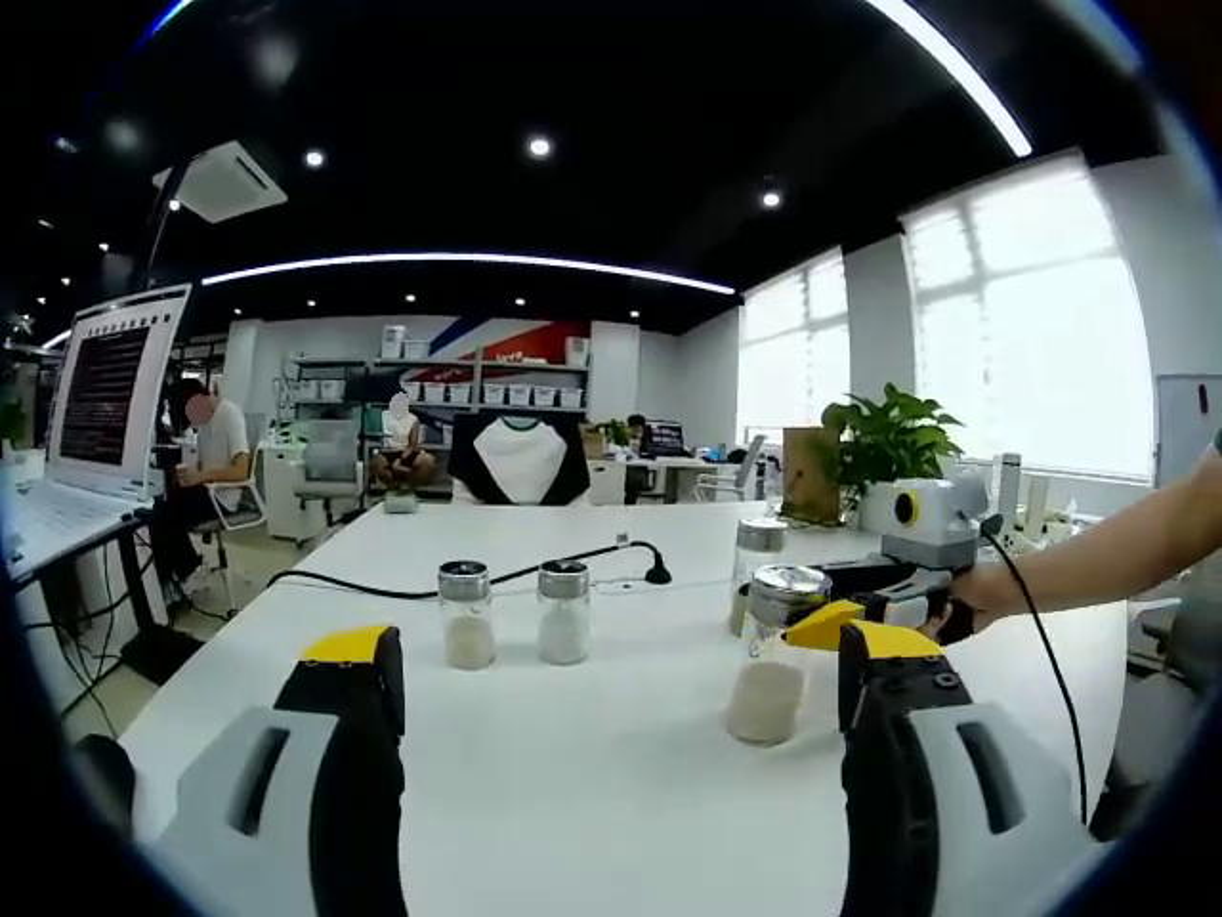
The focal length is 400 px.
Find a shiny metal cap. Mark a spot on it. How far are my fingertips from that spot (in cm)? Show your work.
Where the fingertips would meet: pixel (616, 609), depth ≈ 12.4 cm
Shiny metal cap: pixel (562, 577), depth ≈ 31.5 cm
Ahead = object depth - fingertip depth = 31.5 - 12.4 = 19.1 cm
Right of the fingertips ≈ -4.8 cm
Down from the fingertips ≈ 5.0 cm
Total distance = √(ahead² + right² + down²) = √(19.1² + (-4.8)² + 5.0²) = 20.3 cm
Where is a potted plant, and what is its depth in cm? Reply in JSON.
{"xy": [888, 440], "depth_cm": 77.0}
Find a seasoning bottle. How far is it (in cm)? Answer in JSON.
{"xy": [464, 587], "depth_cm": 28.7}
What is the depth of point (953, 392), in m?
1.801
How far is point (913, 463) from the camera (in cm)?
73.5
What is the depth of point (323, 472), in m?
2.398
